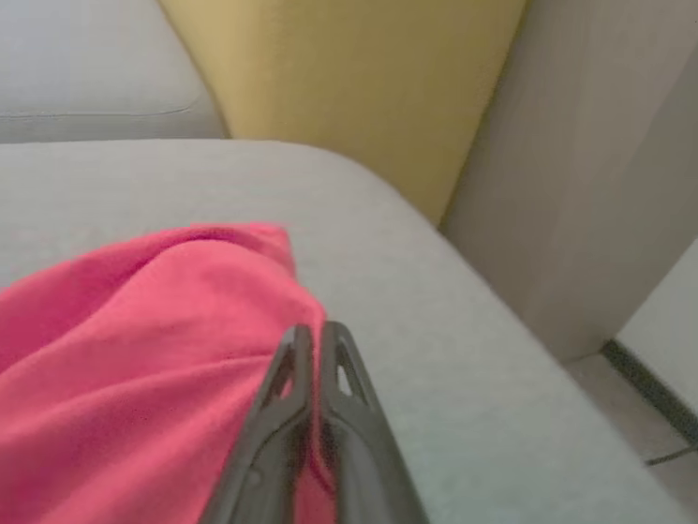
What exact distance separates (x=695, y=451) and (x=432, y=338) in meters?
0.705

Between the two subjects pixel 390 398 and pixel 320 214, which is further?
pixel 320 214

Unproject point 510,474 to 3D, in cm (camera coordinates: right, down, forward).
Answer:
(6.7, 8.9, 19.0)

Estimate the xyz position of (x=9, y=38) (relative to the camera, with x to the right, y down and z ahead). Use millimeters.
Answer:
(-388, -257, 510)

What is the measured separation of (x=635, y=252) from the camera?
2.106ft

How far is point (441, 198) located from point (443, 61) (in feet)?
0.645

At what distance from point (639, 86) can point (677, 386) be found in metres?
0.498

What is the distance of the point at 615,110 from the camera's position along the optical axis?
19.64 inches

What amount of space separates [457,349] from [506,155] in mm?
441

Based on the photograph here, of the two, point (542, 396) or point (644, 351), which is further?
point (644, 351)

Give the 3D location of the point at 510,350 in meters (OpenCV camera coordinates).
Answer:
(0.087, 0.048, 0.255)

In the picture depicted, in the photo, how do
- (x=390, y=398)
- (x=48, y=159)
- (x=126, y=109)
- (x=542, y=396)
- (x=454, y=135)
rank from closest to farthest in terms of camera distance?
(x=390, y=398) → (x=542, y=396) → (x=48, y=159) → (x=126, y=109) → (x=454, y=135)

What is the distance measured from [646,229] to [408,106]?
34.0 centimetres

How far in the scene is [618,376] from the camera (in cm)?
79.9

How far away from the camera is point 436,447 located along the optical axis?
0.629 feet

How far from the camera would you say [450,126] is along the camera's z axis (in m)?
0.597

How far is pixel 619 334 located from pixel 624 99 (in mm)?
468

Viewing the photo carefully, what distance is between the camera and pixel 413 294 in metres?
0.273

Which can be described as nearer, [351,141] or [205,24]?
[351,141]

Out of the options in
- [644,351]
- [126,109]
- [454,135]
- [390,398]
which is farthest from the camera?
[644,351]

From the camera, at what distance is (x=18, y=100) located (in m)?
0.441

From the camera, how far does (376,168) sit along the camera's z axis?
58.4 cm

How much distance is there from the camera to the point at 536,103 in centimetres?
56.9
